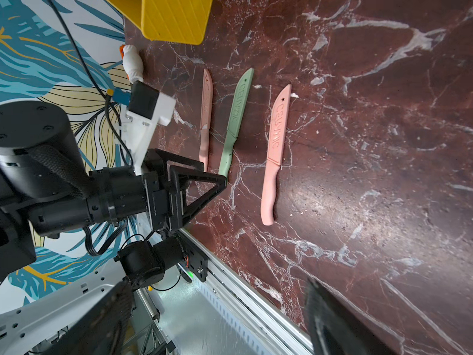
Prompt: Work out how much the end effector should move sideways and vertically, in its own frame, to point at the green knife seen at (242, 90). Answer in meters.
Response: Go 0.032m to the right and 0.063m up.

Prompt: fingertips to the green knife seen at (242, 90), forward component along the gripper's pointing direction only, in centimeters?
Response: The green knife seen at (242, 90): 22.5cm.

